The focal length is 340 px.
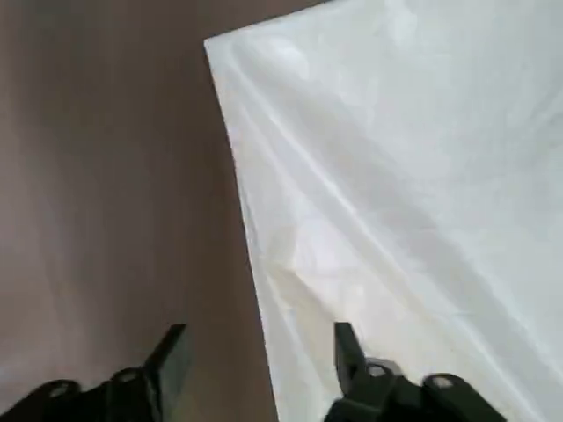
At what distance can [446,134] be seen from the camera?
0.932ft

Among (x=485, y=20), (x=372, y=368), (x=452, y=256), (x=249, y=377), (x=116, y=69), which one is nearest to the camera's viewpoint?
(x=372, y=368)

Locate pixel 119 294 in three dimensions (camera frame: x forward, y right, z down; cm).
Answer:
(42.5, -20.5, 10.4)

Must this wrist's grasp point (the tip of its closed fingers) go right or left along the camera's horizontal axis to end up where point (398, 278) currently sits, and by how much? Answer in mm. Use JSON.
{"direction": "right", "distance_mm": 122}

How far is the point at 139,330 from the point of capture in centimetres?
43.6

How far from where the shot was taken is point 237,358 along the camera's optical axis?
46.2 centimetres

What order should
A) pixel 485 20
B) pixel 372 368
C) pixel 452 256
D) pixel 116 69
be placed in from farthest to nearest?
pixel 116 69, pixel 452 256, pixel 485 20, pixel 372 368

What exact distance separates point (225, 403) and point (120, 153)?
357mm

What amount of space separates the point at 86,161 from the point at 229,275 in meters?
0.22

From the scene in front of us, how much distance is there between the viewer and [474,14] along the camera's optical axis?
25.7 centimetres

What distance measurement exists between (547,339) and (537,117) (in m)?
0.19

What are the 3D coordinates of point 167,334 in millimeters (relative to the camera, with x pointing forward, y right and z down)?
(133, -45, 48)

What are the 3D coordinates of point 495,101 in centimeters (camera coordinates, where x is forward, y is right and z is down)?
(26.5, 16.7, -8.7)

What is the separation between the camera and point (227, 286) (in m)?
0.45

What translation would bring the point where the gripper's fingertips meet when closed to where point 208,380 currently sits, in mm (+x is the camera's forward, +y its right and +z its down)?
(301, -92, 172)

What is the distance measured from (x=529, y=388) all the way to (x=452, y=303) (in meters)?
0.10

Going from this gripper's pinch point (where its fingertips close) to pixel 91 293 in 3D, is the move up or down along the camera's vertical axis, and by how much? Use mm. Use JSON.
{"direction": "down", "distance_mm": 45}

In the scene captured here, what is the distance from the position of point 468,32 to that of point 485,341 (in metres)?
0.27

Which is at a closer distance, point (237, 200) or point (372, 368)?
point (372, 368)

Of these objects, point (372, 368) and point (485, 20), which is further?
point (485, 20)

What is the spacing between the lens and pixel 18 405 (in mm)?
92

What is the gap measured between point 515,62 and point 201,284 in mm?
393

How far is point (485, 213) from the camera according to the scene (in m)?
0.29

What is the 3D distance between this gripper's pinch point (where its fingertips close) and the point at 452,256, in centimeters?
22.6

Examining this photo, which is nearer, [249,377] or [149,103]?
[149,103]

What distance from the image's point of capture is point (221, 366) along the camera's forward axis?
1.504 feet

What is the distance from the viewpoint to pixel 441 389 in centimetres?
9.4
